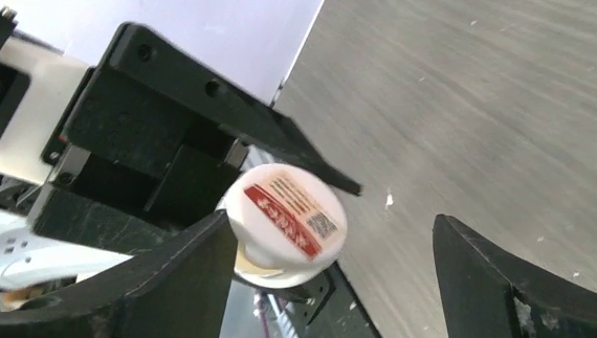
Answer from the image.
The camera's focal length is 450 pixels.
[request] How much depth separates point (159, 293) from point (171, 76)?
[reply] Approx. 11.6 cm
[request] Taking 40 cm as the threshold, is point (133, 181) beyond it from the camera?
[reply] No
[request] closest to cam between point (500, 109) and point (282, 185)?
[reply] Point (282, 185)
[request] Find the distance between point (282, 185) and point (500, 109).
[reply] Approx. 26.6 cm
